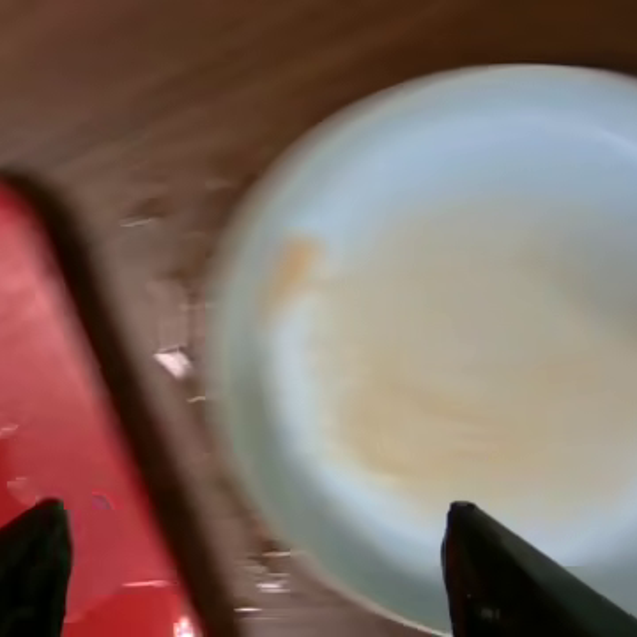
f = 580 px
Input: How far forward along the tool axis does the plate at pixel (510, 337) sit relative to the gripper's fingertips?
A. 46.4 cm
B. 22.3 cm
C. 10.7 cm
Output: C. 10.7 cm
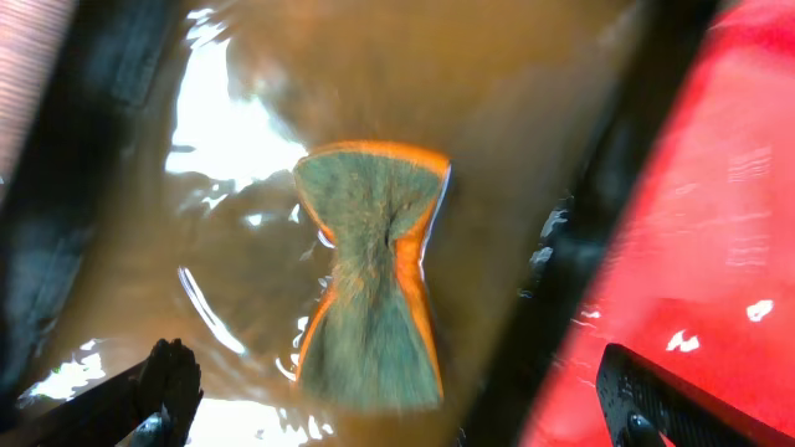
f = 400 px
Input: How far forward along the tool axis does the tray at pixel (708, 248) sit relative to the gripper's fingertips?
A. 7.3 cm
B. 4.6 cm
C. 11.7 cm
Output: A. 7.3 cm
